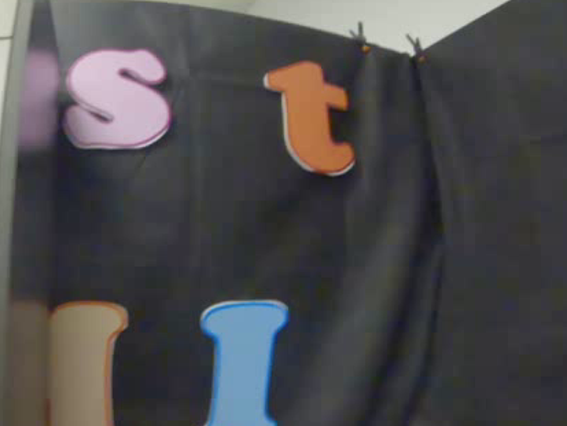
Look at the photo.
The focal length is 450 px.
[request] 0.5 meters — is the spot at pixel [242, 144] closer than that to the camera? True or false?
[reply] False.
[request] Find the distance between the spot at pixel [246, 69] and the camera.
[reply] Roughly 0.824 meters.
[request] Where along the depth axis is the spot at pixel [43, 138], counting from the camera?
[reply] Roughly 0.462 meters.
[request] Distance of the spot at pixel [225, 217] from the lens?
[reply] Roughly 0.723 meters.
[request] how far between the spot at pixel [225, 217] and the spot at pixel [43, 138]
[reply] Roughly 0.340 meters.
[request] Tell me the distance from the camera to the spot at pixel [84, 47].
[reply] Roughly 0.704 meters.
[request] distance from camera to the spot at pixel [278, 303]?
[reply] Roughly 0.730 meters.
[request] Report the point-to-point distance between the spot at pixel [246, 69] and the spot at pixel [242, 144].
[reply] Roughly 0.188 meters.
